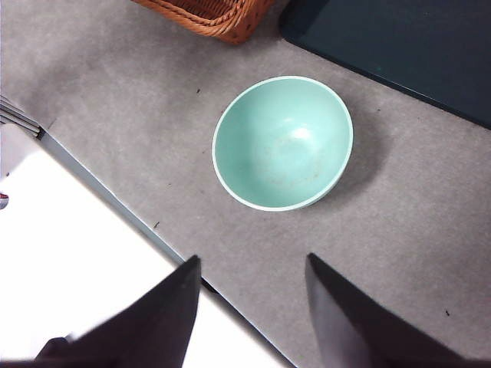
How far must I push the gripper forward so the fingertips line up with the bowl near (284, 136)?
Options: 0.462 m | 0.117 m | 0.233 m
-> 0.233 m
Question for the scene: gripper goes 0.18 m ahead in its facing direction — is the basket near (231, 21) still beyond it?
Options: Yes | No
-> Yes
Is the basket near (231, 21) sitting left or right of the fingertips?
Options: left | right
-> left
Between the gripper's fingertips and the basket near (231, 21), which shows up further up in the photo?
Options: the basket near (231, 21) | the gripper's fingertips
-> the basket near (231, 21)
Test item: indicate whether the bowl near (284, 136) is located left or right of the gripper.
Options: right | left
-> right
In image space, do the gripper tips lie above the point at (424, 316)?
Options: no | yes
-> yes
